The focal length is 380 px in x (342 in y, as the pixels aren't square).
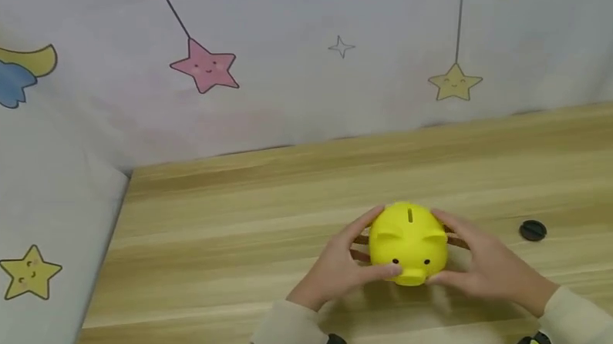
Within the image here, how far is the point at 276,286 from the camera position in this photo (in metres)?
0.578

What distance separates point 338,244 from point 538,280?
0.233 meters

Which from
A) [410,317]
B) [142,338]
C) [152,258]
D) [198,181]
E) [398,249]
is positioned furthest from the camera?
[198,181]

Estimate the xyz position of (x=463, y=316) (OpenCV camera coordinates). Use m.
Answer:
(0.214, 0.220, 0.479)

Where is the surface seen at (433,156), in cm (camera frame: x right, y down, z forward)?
(22.1, -3.0, 63.9)

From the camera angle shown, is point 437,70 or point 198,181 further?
point 198,181

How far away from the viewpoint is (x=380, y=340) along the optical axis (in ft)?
1.566

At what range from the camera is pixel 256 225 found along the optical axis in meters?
0.655

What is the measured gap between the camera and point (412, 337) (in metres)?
0.473

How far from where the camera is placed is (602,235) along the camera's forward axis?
19.28 inches

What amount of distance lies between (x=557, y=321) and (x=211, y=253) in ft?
1.687

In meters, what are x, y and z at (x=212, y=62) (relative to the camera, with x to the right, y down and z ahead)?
(-0.143, -0.187, 0.635)

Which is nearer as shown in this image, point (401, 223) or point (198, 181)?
point (401, 223)

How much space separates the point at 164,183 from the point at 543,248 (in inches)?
26.63

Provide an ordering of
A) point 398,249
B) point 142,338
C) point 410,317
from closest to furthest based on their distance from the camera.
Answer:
point 398,249 → point 410,317 → point 142,338

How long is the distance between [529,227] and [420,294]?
206 millimetres

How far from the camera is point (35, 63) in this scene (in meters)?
0.636

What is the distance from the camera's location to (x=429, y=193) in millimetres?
605

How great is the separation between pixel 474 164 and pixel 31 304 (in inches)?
27.62

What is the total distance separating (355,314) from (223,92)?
17.73 inches

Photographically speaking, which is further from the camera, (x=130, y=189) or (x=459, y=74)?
(x=130, y=189)

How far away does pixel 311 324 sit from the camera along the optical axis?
0.423 m

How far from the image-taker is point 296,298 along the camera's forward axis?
445mm
